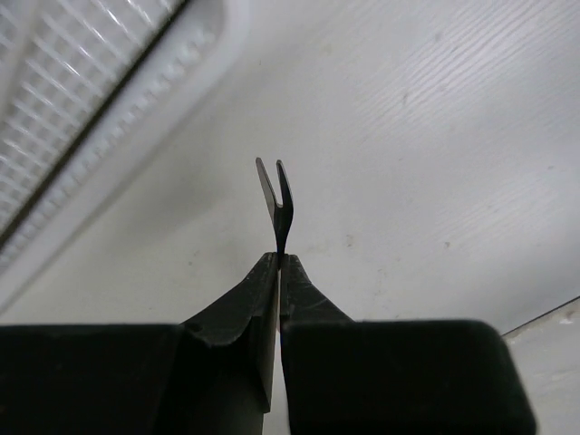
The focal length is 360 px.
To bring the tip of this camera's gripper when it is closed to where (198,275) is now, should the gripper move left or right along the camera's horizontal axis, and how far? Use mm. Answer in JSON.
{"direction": "left", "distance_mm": 52}

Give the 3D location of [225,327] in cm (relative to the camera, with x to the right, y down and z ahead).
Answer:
(-1.4, 2.2, 7.4)

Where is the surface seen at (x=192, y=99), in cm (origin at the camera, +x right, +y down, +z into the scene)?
(-4.6, -5.7, 16.3)

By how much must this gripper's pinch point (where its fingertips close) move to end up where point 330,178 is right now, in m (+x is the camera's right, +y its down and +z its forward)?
(0.026, -0.040, 0.042)

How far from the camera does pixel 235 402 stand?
0.06 meters

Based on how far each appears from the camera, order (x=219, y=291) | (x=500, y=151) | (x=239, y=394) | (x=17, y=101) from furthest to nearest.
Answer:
1. (x=219, y=291)
2. (x=500, y=151)
3. (x=17, y=101)
4. (x=239, y=394)

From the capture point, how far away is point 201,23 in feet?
0.48

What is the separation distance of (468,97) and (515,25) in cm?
3.4

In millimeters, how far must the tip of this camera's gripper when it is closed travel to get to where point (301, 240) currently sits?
63

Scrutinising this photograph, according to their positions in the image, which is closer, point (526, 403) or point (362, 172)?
point (526, 403)

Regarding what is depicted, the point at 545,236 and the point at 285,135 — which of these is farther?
the point at 545,236

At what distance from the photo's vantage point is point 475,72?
0.556ft

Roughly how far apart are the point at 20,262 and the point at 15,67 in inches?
4.17

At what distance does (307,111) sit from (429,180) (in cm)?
8.0

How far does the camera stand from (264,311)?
9.5 cm

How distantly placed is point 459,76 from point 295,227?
114 mm

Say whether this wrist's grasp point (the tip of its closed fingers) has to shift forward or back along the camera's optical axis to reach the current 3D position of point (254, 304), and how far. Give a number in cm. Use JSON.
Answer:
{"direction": "back", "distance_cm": 5.9}

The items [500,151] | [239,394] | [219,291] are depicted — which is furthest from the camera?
[219,291]

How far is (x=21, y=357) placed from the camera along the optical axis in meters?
0.03

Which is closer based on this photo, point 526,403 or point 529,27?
point 526,403

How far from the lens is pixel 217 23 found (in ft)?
0.48

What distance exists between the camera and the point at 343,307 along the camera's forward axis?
24.5cm

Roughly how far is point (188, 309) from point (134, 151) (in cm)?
10.9

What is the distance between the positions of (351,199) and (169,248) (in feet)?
0.35

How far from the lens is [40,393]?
30 millimetres

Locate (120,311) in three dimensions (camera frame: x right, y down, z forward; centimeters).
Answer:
(-11.1, 5.7, 22.6)

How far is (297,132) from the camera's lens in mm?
177
